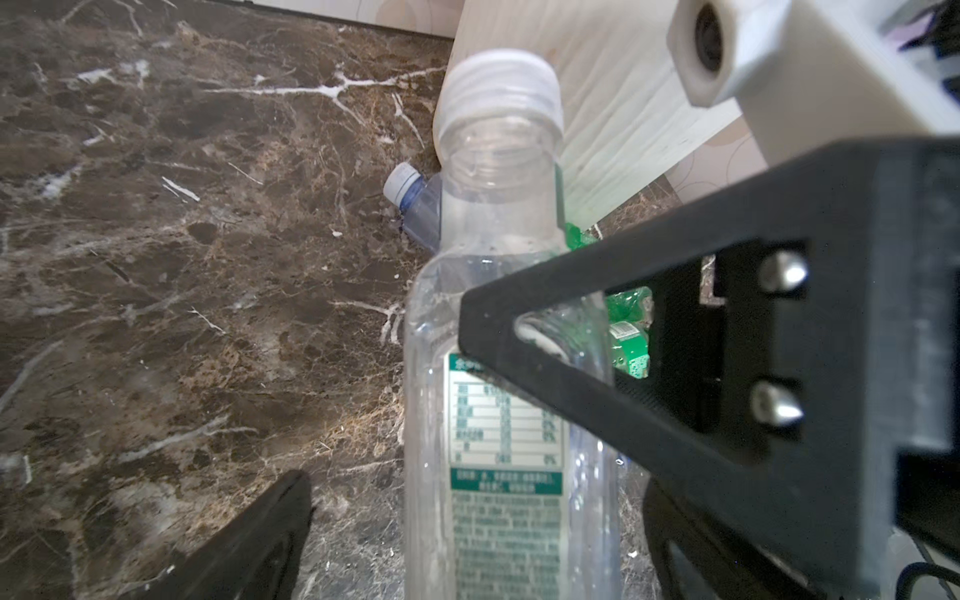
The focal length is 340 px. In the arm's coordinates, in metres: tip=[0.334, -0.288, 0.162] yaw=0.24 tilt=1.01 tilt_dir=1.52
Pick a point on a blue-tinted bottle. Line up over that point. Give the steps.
Blue-tinted bottle: pixel (416, 208)
Spot straight below the gripper: (473, 493)
Gap right in the picture ~ -0.001 m
Gap up in the picture ~ 0.180 m
Picture right, in the arm's axes = (cos(yaw), sin(yaw)) = (cos(0.24), sin(0.24)) = (0.971, 0.238)
Picture up, in the arm's axes = (-sin(yaw), cos(yaw)) = (-0.238, 0.971)
Move = gap right * picture right + gap up * picture up = -0.001 * (0.971, 0.238) + 0.180 * (-0.238, 0.971) = (-0.044, 0.175) m
Goal = tip + move = (0.334, -0.288) + (-0.044, 0.175) = (0.290, -0.113) m
Distance to move = sqrt((-0.044)**2 + 0.175**2) = 0.180 m
Lined up before moving (within 0.02 m)? 0.180 >= 0.02, so no
